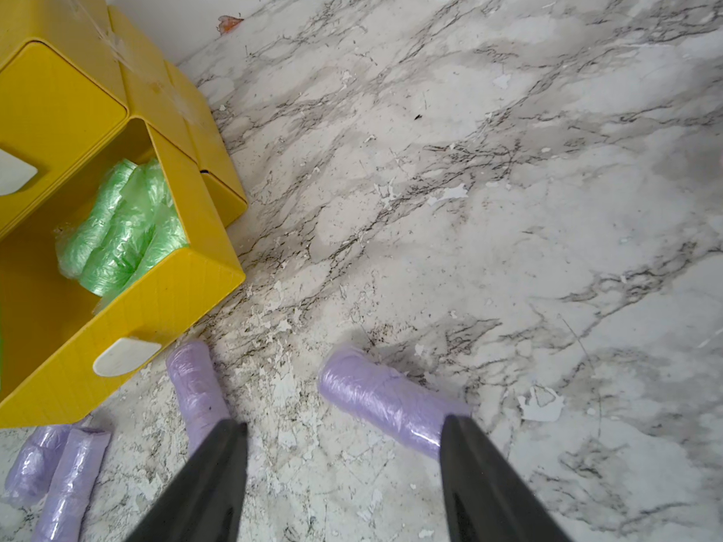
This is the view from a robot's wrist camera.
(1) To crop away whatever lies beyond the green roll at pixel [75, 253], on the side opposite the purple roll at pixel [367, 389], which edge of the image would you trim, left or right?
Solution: left
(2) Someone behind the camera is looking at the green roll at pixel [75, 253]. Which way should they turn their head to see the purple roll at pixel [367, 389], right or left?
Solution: right
